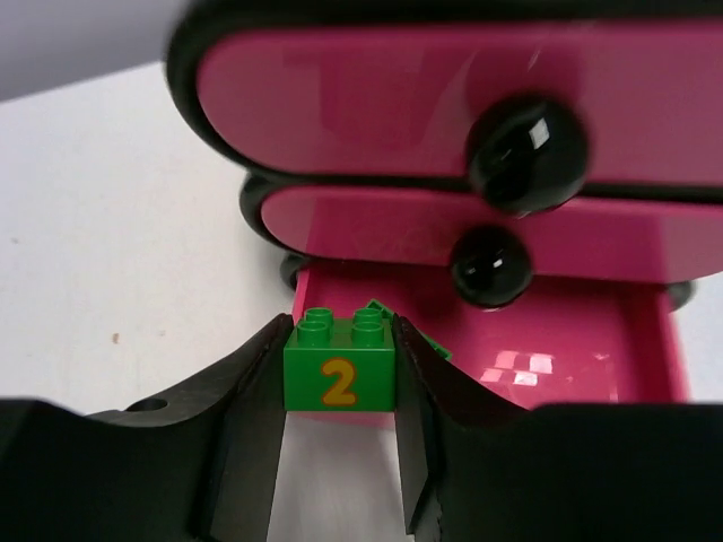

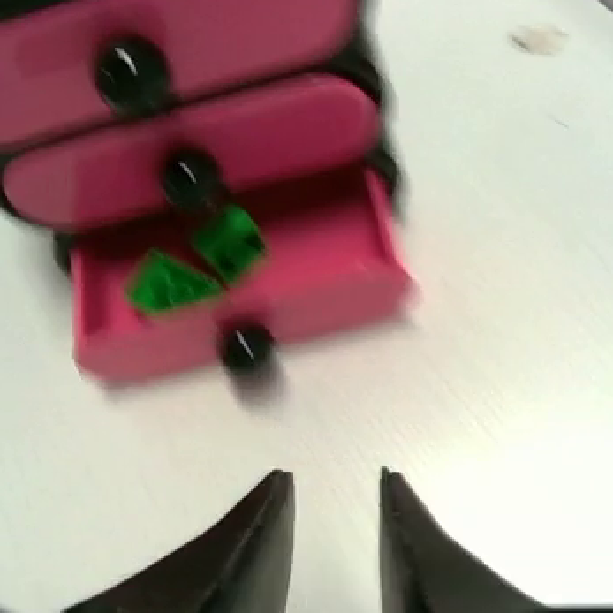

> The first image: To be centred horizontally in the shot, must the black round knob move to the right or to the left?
Left
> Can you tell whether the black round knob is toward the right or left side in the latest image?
Left
